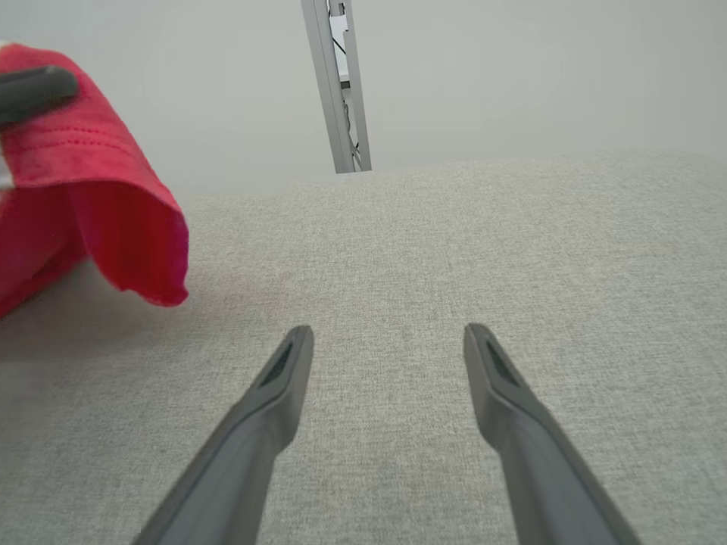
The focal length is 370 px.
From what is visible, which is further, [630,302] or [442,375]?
[630,302]

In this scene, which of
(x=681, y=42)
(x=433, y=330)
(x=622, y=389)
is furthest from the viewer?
(x=681, y=42)

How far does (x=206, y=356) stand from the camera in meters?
0.19

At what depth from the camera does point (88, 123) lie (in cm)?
13.6

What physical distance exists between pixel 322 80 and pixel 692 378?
627mm

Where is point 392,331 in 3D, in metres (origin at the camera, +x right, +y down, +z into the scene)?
(0.015, 0.030, 0.188)

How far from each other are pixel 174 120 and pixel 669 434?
760 millimetres

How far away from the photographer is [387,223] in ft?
0.92

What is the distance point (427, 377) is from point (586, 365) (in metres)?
0.07

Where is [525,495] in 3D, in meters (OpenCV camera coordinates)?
(0.029, 0.040, 0.062)

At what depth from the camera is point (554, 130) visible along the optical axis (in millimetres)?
639

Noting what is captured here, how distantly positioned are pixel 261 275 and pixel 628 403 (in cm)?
20.8

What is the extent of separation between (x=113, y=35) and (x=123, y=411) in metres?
0.66

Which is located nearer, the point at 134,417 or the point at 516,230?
the point at 134,417

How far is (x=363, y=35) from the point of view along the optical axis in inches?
23.14

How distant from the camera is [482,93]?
2.027 ft

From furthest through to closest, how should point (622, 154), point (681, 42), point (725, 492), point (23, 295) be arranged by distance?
point (681, 42) > point (622, 154) > point (23, 295) > point (725, 492)

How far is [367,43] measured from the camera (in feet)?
1.95

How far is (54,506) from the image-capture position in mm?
141

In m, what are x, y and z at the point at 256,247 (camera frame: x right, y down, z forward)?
(-0.077, -0.017, 0.273)

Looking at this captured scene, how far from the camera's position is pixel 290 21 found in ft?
1.90

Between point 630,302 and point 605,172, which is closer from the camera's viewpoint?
point 630,302

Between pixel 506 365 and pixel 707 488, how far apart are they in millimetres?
106
